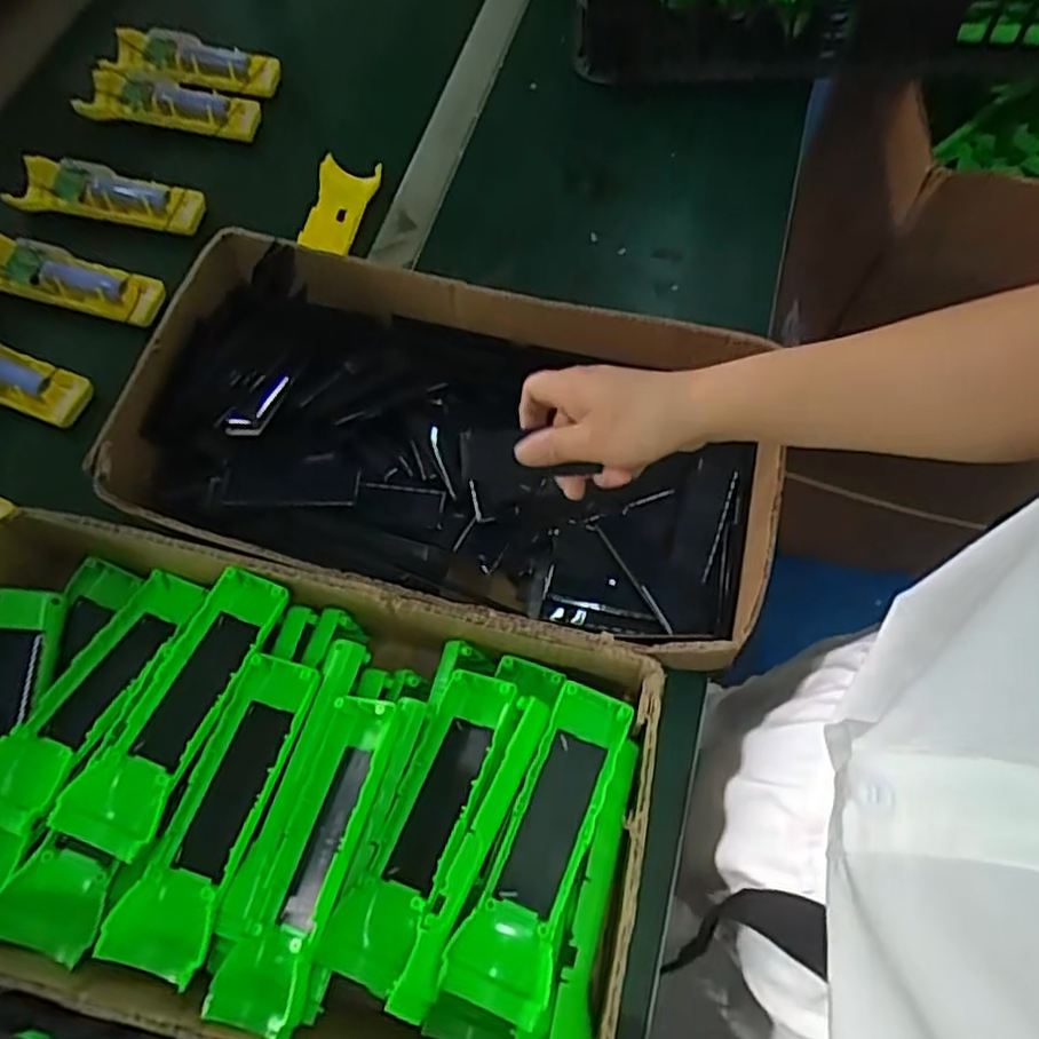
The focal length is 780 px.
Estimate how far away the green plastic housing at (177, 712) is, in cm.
44.7
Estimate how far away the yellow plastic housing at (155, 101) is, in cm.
75.7
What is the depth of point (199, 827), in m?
0.408
